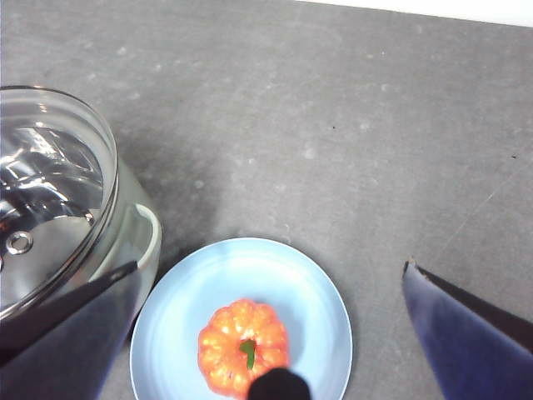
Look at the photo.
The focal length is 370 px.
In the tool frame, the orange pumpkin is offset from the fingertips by 0.024 meters to the left, 0.147 meters down and 0.128 meters forward.
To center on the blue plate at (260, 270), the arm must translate left.
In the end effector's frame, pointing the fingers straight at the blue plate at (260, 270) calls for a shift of 0.013 meters to the left and 0.142 meters down.
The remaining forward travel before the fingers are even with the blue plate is 0.227 meters.
